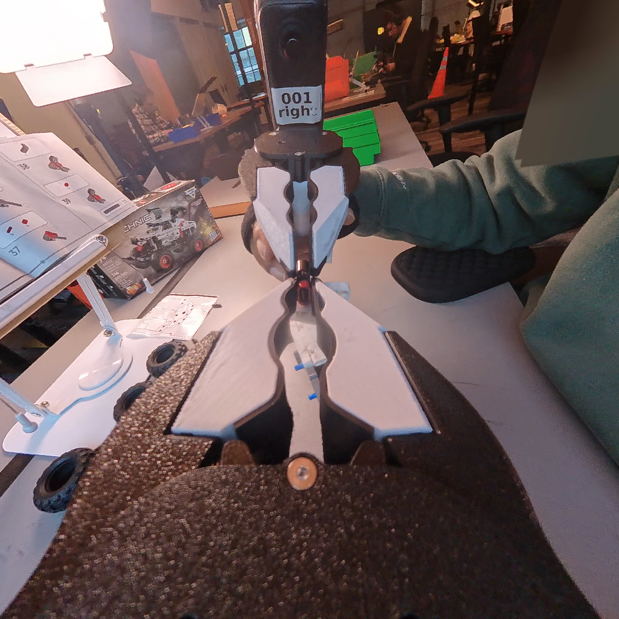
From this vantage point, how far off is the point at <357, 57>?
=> Approx. 307.5 centimetres
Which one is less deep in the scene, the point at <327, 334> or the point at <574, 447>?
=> The point at <327, 334>
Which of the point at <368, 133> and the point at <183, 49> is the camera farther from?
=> The point at <183, 49>
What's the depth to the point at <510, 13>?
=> Approx. 338.5 centimetres
